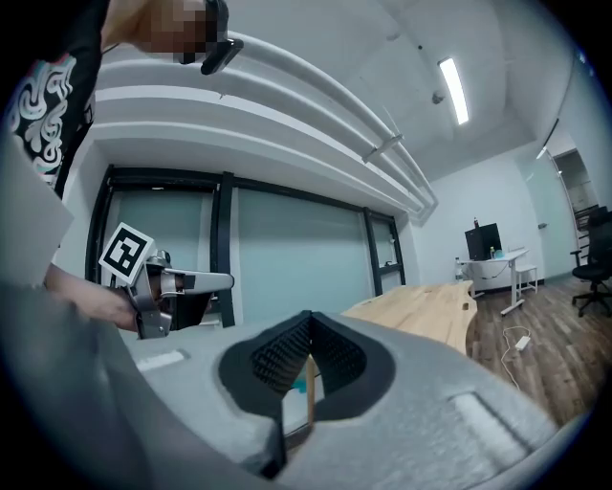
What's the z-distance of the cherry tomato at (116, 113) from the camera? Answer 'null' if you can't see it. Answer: null
